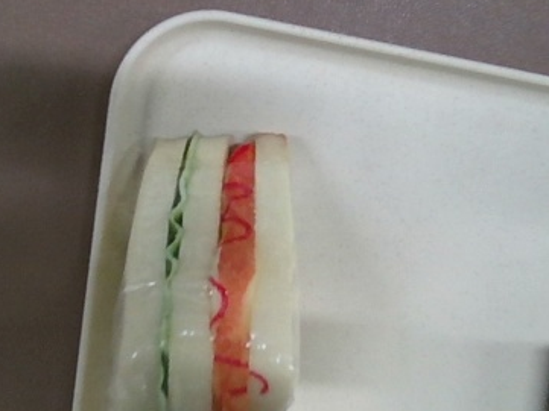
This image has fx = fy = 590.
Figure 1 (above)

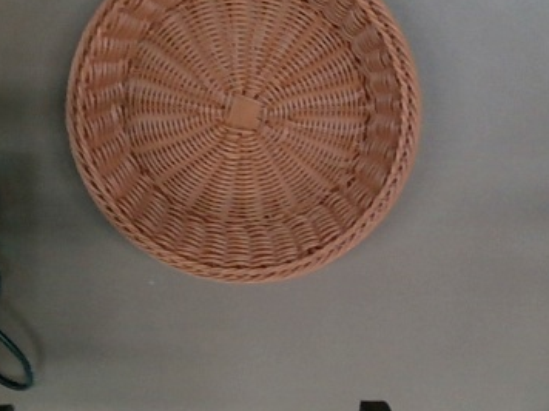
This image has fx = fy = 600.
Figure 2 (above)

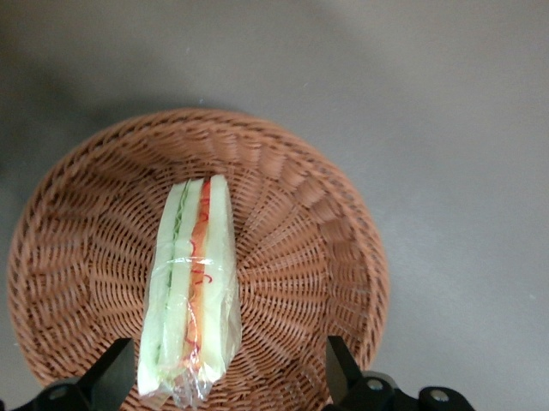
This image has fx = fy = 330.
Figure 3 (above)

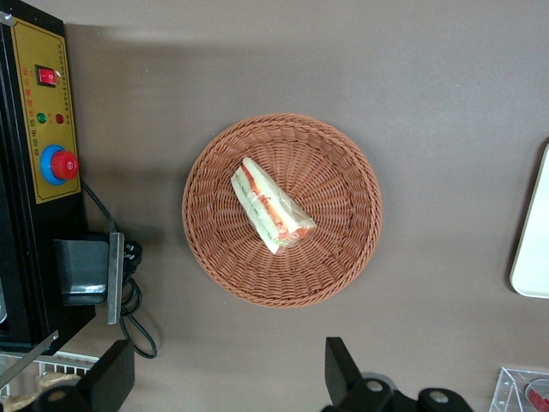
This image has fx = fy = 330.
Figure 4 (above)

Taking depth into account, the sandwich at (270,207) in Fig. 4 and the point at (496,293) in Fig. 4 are 16 in apart.
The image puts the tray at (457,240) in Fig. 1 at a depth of 9 in.
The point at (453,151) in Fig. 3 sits 12 in from the camera.
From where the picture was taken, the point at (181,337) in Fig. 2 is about 24 in away.
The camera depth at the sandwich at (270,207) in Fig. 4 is 17 in.
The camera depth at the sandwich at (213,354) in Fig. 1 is 6 in.
